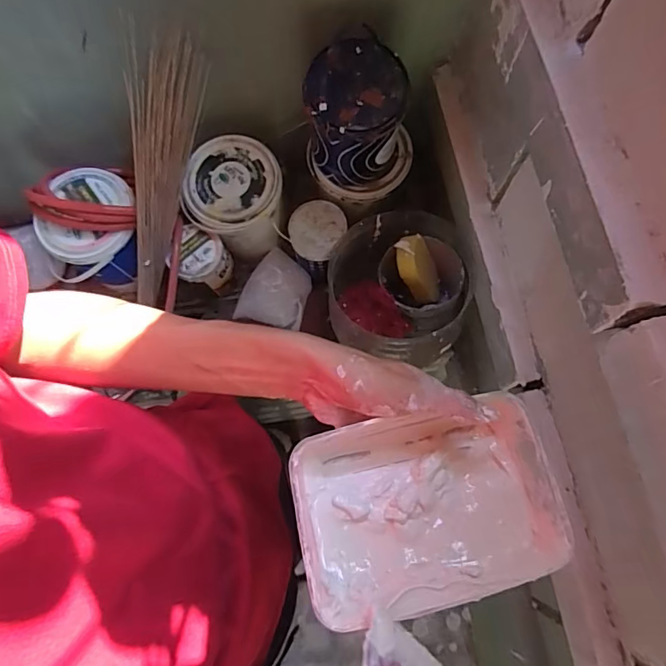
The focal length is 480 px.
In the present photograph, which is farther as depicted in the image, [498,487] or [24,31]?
[24,31]

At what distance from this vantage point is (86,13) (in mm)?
670

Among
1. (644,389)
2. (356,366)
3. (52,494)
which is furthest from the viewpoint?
(644,389)

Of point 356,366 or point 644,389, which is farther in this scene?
point 644,389

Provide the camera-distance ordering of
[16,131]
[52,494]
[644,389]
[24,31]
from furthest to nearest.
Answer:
[16,131] > [24,31] > [644,389] > [52,494]

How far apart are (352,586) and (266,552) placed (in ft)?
0.449

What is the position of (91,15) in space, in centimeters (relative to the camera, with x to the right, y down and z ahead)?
(-34.5, -45.3, 67.3)

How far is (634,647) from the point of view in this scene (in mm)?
532

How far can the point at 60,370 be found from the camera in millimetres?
360

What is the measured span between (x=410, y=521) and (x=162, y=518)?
17.1cm

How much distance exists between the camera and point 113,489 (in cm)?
29.7

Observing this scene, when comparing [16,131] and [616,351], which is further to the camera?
[16,131]

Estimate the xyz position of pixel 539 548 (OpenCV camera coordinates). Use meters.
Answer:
(0.136, 0.142, 0.319)

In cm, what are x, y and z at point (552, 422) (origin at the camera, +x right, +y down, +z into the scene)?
(29.6, 12.1, 65.0)

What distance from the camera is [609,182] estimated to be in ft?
1.446

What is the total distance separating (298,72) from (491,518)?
0.758 metres

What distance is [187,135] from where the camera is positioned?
0.831m

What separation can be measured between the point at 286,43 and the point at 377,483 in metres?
0.709

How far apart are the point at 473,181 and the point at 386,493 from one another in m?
0.589

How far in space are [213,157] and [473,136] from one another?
1.466 feet

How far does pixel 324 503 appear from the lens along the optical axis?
0.330 metres

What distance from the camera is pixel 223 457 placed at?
0.438 m

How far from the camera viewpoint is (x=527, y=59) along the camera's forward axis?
1.703 ft
